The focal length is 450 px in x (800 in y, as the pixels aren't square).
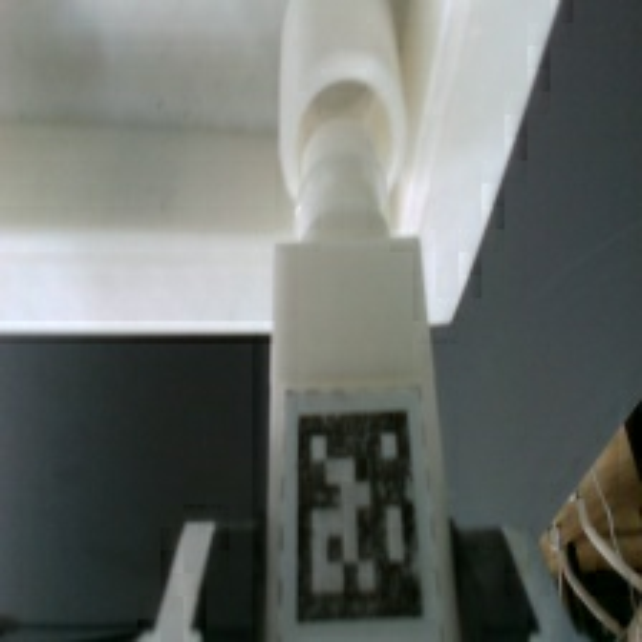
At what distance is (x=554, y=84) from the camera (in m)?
0.150

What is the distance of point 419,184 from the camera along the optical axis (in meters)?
0.127

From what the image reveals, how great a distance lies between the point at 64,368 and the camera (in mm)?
200

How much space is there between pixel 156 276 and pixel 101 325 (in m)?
0.022

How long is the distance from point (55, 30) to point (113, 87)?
16 mm

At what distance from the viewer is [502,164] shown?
125 millimetres

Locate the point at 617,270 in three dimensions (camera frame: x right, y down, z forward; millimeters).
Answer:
(127, -11, 197)

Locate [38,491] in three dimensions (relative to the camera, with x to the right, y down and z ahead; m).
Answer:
(-0.158, 0.054, 0.249)

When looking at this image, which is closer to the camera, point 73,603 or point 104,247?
point 104,247

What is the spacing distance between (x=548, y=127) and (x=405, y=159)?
0.064 m

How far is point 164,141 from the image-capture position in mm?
141

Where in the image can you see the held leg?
[356,402]

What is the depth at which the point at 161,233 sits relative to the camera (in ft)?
0.424

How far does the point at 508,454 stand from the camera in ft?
0.888

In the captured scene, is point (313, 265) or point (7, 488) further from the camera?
point (7, 488)

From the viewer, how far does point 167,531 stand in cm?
28.5

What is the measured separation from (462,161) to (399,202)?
0.061ft

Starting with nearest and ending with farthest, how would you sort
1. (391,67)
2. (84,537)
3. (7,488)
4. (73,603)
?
1. (391,67)
2. (7,488)
3. (84,537)
4. (73,603)
